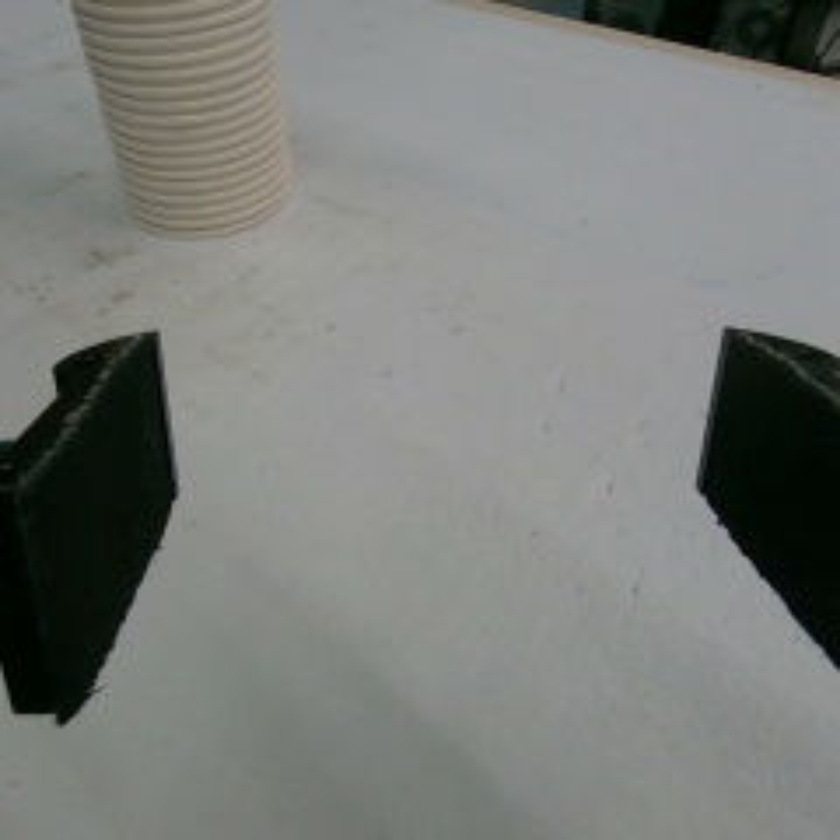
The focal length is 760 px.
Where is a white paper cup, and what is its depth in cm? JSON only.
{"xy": [180, 54], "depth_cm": 26.6}
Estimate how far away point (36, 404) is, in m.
0.25
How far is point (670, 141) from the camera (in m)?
0.36
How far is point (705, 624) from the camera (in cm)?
18.4
